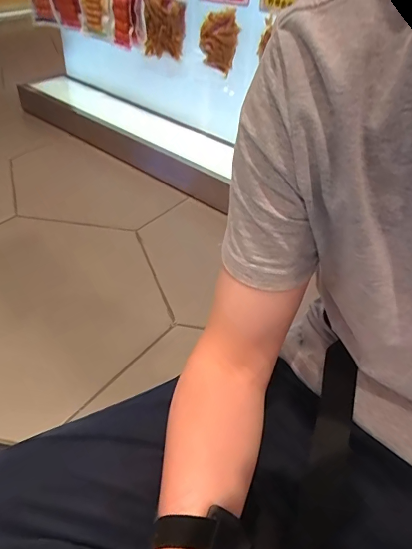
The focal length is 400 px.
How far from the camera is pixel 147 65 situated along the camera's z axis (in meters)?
1.175

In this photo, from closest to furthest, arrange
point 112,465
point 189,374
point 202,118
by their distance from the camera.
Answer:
1. point 112,465
2. point 189,374
3. point 202,118

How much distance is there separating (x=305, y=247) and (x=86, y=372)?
953mm

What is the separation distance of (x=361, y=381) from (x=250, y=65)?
0.827 m

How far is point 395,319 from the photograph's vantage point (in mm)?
300

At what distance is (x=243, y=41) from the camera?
0.939 metres

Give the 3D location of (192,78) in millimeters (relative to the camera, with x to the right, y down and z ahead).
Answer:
(-37, -533, 1076)

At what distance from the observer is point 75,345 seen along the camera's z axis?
108.9 cm

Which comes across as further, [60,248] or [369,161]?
[60,248]

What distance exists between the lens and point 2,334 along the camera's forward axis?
3.180 feet

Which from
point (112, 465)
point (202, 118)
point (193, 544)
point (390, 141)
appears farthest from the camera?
point (202, 118)

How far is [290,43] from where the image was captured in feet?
0.847

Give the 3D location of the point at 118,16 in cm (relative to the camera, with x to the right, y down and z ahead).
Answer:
(-26.2, -77.2, 117.7)

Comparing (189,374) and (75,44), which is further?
(75,44)

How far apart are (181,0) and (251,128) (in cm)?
93.1

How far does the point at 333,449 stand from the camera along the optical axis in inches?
14.92

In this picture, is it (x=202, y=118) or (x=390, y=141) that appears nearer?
(x=390, y=141)

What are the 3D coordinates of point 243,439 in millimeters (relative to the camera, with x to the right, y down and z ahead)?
(32, 144, 347)

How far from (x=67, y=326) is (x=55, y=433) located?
751 mm

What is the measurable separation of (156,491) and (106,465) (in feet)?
0.155

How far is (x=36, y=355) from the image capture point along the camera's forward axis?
1.032 m

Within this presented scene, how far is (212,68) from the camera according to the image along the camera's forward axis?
107.2cm

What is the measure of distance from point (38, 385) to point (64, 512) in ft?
2.743
